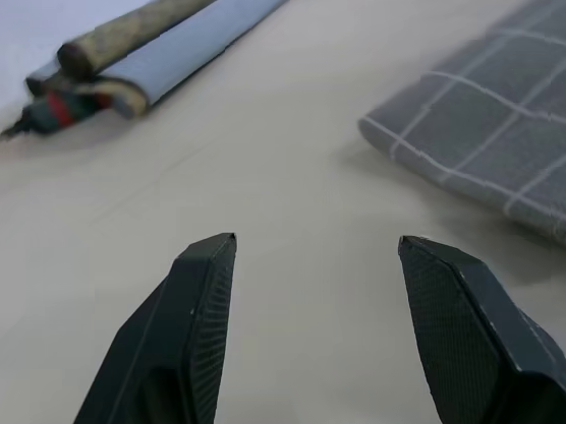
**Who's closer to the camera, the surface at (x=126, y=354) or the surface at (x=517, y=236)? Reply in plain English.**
The surface at (x=126, y=354) is closer.

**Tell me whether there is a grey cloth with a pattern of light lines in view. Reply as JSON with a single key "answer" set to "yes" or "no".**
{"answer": "yes"}

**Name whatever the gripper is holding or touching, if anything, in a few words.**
nothing

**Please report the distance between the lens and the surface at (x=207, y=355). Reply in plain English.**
Looks like 0.069 m.

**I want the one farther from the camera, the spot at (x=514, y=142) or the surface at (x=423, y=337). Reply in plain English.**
The spot at (x=514, y=142), it's more distant.

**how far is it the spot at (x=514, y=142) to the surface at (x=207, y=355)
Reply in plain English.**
My estimate is 0.143 m.

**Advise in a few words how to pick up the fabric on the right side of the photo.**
pinch it by an edge or corner

